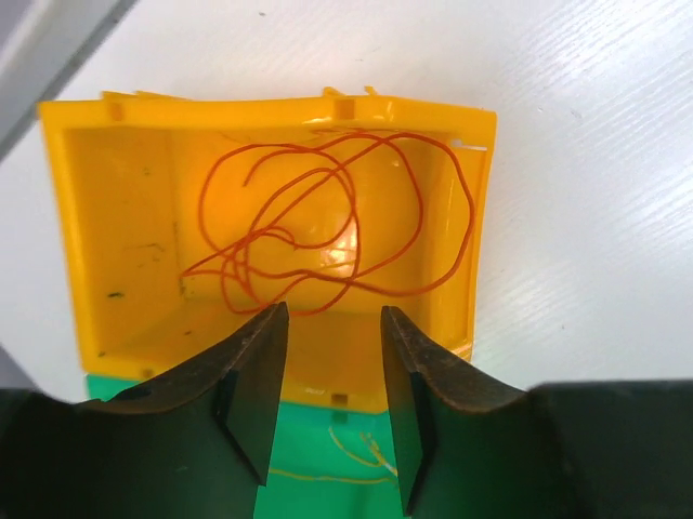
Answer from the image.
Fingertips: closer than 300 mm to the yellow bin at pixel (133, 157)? yes
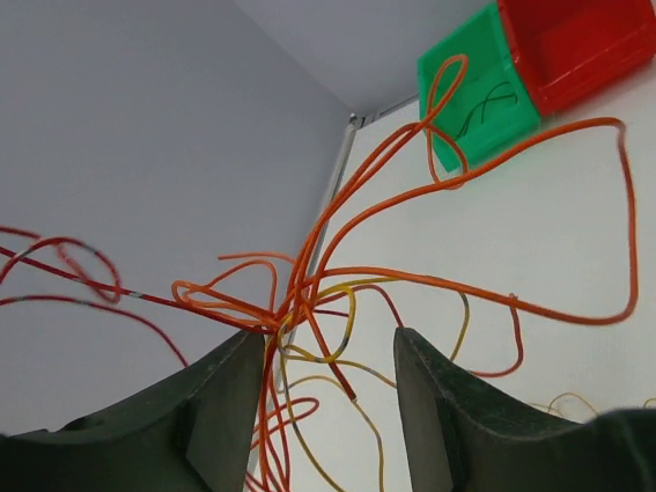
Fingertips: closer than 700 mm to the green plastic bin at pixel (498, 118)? yes
